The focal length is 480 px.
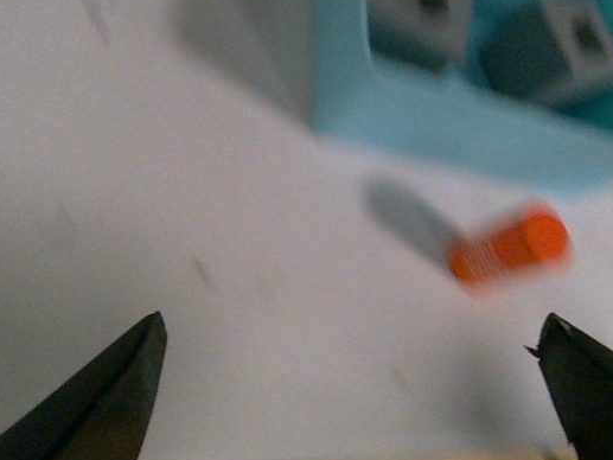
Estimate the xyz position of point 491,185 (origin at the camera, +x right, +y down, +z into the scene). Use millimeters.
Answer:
(172, -41, 441)

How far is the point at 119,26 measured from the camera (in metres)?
0.349

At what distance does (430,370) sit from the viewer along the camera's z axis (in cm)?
35.9

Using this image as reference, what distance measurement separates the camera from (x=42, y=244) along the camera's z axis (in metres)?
0.280

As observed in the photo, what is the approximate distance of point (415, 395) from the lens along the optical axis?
0.347m

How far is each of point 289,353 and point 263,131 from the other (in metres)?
0.169

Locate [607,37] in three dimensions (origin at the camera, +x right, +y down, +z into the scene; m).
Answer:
(0.291, -0.186, 0.454)

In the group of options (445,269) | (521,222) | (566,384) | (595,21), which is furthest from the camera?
(595,21)

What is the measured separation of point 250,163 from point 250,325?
0.396 ft

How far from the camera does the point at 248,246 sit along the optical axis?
0.333 meters

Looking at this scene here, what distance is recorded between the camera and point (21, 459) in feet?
0.203

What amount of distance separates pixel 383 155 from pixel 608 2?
0.317 metres

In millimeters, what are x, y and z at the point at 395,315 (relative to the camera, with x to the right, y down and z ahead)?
(67, 65, 361)

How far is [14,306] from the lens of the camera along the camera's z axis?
264 millimetres

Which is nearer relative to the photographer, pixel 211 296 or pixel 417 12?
pixel 211 296

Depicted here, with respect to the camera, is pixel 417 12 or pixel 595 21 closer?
pixel 417 12

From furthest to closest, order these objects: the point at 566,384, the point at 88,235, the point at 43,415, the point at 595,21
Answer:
the point at 595,21 > the point at 88,235 > the point at 566,384 > the point at 43,415

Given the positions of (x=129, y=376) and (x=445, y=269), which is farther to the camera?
(x=445, y=269)

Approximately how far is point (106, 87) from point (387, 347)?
27.6 centimetres

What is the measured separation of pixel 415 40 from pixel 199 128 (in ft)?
0.566

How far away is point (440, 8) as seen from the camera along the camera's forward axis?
369 millimetres

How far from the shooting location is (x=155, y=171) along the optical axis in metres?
0.324

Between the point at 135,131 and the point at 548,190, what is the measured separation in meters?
0.373
